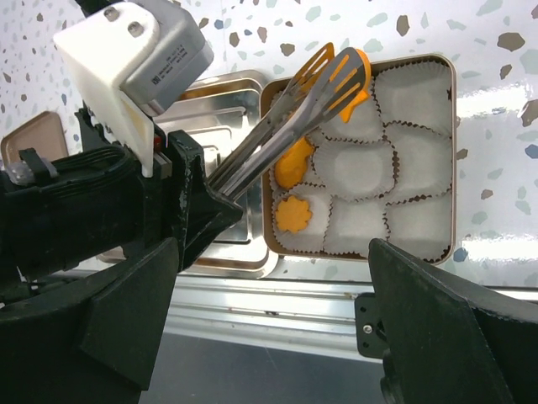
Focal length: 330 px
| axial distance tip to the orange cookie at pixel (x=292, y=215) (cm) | 15.5 |
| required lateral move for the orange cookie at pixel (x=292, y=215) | right |
